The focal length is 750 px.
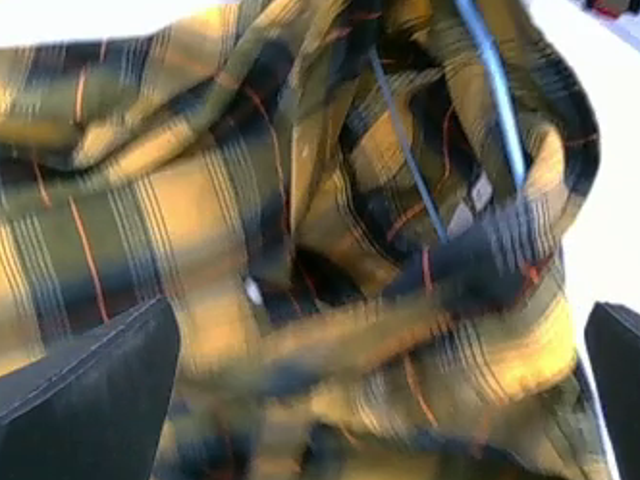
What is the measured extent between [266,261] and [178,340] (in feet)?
1.07

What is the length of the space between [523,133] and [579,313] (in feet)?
1.18

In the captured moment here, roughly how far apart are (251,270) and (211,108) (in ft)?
0.35

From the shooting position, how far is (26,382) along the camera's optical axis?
0.10 metres

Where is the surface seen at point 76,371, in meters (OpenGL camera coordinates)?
(-0.033, -0.018, -0.108)

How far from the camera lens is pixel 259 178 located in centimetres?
49.7

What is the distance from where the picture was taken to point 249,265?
490 mm

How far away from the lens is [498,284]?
0.23m

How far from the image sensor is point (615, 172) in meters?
0.64

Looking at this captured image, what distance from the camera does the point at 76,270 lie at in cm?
47.7

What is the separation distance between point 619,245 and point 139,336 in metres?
0.55

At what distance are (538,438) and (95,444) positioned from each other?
176 millimetres

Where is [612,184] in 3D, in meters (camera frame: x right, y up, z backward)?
(0.253, 0.048, -0.630)

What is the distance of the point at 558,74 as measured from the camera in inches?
9.92

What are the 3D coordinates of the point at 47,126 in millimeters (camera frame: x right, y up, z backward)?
(-164, 69, -469)

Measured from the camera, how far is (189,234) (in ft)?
1.61

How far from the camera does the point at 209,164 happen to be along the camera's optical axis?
501 millimetres

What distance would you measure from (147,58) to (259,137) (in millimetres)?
86
